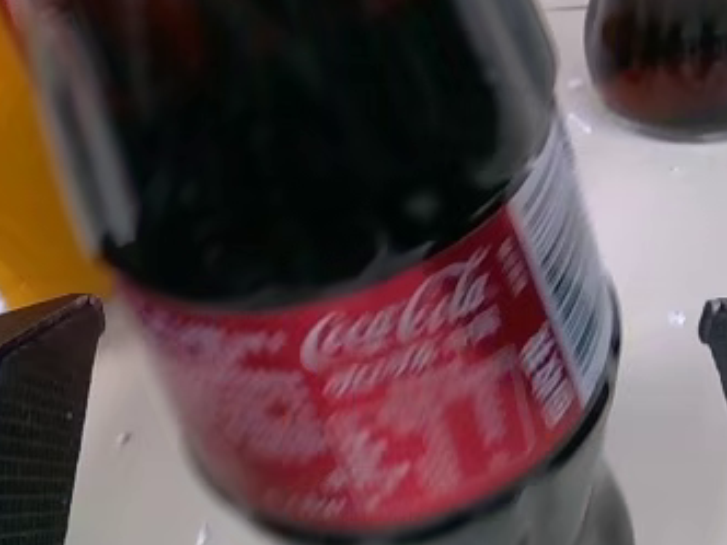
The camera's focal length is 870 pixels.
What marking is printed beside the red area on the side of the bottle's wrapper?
There is a barcode made of dark lines on a white background.
Work out how far the label at (410, 384) is from the camera's viewpoint. Reply in plain English.
It's roughly 8.5 cm from the lens.
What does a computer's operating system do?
It manages the computer's hardware and lets other programs run on it.
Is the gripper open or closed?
It is open.
how about point (82, 370), is it farther than 20 cm from the camera
Write 1 for yes and 0 for no.
0
For this image, is point (362, 397) less than 20 cm away from the camera? Write 1 for yes and 0 for no.
1
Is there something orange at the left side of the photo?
Yes, there is something orange at the left edge.
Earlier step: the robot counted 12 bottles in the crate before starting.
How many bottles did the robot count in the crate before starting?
12 bottles
Report the point-to-point distance between point (355, 476) and the label at (410, 384). Reply in plain English.
approx 1.3 cm
